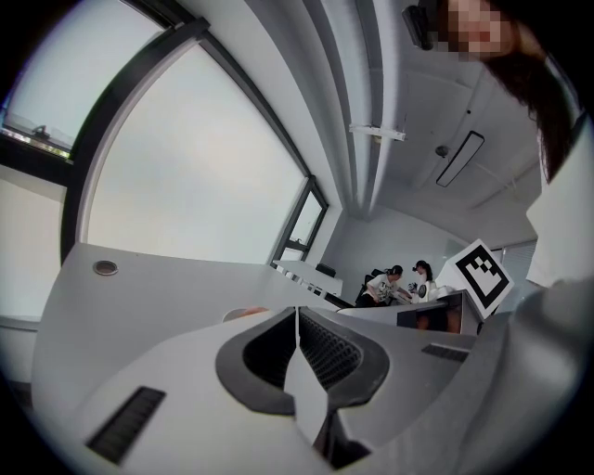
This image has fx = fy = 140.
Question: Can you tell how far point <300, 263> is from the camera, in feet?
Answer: 5.1 feet

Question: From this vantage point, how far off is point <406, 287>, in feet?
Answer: 8.1 feet

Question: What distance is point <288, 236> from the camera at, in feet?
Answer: 5.3 feet

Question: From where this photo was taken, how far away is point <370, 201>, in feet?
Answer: 7.5 feet

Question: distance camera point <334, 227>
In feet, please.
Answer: 7.6 feet

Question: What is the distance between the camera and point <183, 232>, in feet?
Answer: 2.3 feet

